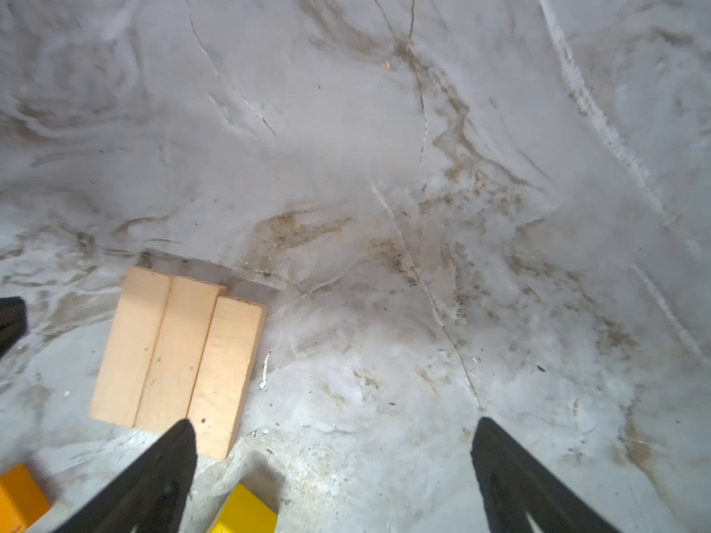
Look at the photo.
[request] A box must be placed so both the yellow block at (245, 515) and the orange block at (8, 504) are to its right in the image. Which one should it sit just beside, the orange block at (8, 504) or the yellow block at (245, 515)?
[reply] the orange block
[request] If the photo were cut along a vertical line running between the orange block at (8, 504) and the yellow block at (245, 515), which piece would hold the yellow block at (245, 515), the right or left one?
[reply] right
